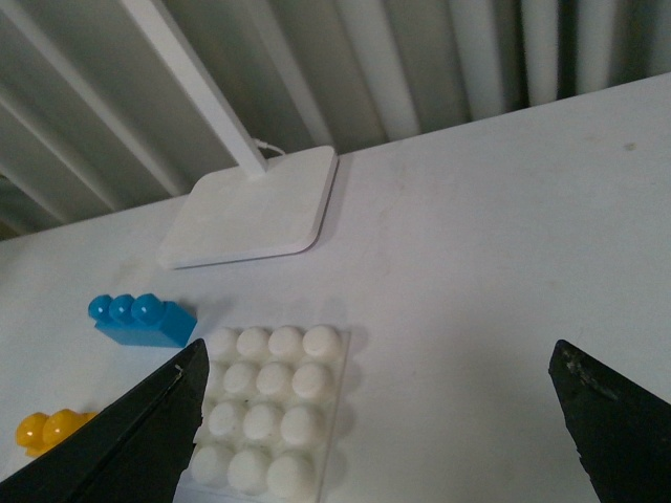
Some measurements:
Q: Is the spot at (129,488) out past 100 mm from the camera?
A: Nope
Q: How much depth separates the spot at (651,461) from the spot at (617,219) (millimeters)?
A: 236 mm
Q: Next: the spot at (142,322) or the spot at (654,341), which is closer to the camera?
A: The spot at (654,341)
Q: What's the range from the camera to the spot at (601,106) (millimeters)?
A: 386 mm
Q: Estimate the distance between the camera and the spot at (622,46). Use millimeters.
A: 407 mm
